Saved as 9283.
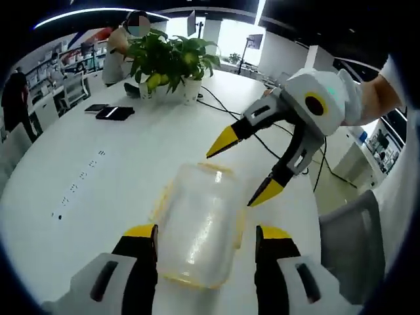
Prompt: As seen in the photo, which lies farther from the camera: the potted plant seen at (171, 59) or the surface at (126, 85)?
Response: The surface at (126, 85) is further.

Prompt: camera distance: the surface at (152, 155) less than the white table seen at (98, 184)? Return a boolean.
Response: False

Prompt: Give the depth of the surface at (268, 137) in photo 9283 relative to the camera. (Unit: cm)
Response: The camera is 45.9 centimeters from the surface at (268, 137) in photo 9283.

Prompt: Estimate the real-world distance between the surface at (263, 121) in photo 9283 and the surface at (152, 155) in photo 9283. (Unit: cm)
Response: I'd say 26.0 centimeters.

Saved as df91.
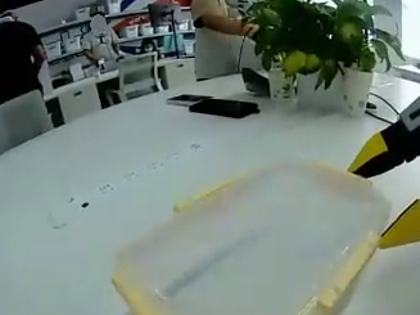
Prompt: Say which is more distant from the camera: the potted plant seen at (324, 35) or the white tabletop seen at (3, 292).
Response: The potted plant.

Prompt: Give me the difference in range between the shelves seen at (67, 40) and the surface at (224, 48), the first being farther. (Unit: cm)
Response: That's about 295.9 centimeters.

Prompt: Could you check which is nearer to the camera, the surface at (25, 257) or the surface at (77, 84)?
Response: The surface at (25, 257) is in front.

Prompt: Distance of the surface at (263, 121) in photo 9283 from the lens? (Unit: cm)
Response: About 15.3 centimeters.

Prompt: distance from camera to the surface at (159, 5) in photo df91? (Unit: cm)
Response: Maybe 366.2 centimeters.

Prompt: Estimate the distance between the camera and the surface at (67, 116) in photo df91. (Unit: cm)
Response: The surface at (67, 116) in photo df91 sits about 248.1 centimeters away.

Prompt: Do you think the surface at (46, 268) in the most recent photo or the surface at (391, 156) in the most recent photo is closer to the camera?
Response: Looks like the surface at (391, 156) in the most recent photo.

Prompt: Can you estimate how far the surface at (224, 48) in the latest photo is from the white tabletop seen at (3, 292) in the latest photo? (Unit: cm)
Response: Around 143.3 centimeters, point to point.

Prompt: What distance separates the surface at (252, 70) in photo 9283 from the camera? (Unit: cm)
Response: Somewhere near 293.2 centimeters.

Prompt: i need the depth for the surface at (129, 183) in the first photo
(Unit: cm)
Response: Estimated at 25.1 centimeters.

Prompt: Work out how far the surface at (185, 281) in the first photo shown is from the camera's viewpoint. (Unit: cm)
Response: Looks like 14.9 centimeters.

